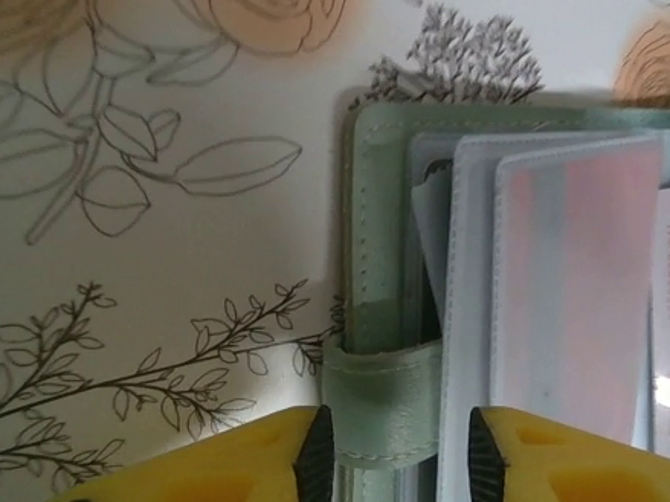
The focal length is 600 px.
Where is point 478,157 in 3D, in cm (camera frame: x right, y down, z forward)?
(2.4, -1.6, 9.7)

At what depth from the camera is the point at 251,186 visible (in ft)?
0.32

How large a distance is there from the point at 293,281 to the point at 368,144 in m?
0.03

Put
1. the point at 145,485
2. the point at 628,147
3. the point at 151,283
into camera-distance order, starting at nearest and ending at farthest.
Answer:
the point at 145,485
the point at 151,283
the point at 628,147

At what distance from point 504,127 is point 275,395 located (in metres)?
0.07

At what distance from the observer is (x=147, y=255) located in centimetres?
9.1

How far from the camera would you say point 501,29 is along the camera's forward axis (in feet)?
0.37

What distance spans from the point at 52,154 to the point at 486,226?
6.7 centimetres

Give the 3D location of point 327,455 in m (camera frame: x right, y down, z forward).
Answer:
(-0.001, 0.031, 0.092)

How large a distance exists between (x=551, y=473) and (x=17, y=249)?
0.07 m

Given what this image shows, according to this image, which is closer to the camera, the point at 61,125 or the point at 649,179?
the point at 61,125

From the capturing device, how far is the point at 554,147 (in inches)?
4.13

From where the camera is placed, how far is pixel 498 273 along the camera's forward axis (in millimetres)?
103

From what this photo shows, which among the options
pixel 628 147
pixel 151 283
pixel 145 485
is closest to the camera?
pixel 145 485

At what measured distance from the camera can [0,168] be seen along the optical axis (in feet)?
0.26

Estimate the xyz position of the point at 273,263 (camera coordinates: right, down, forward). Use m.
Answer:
(-0.010, 0.002, 0.101)

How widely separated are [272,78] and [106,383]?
0.05m

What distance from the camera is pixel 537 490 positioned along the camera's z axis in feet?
0.21

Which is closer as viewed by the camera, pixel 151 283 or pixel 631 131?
pixel 151 283

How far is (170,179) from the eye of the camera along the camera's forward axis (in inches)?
3.54

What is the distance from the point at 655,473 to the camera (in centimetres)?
6.6

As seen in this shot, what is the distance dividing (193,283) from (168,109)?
2.7 cm

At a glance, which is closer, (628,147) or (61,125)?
(61,125)
